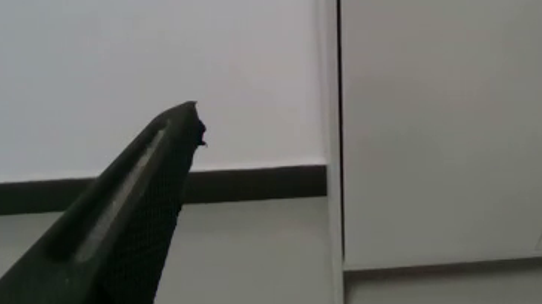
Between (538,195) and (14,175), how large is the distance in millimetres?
692

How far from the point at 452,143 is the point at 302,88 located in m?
0.27

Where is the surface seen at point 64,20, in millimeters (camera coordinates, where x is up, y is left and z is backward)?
(156, 240, -608)

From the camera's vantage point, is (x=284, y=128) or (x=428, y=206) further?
(x=284, y=128)

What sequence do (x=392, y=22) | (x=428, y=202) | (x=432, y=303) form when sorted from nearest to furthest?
(x=392, y=22) < (x=428, y=202) < (x=432, y=303)

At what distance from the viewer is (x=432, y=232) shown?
496 mm

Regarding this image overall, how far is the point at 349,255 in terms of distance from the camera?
517 millimetres

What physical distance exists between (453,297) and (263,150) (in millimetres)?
329

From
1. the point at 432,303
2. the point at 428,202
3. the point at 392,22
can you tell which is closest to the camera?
the point at 392,22

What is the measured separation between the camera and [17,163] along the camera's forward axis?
28.90 inches

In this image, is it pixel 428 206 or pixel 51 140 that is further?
pixel 51 140

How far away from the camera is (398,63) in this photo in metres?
0.36

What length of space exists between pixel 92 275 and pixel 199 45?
1.834 feet

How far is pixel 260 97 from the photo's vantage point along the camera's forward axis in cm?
66.0

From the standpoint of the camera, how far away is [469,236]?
50.4 centimetres

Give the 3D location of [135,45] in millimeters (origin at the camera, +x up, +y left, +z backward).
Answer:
(131, 163, -622)

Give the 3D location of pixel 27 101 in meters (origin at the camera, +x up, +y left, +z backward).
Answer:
(0.066, 0.309, -0.674)

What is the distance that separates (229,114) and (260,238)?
0.19 metres

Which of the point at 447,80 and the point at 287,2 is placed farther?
the point at 287,2

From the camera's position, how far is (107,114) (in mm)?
683

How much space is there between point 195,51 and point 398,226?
1.083ft

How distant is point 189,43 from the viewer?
24.27 inches

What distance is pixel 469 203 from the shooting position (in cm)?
47.0
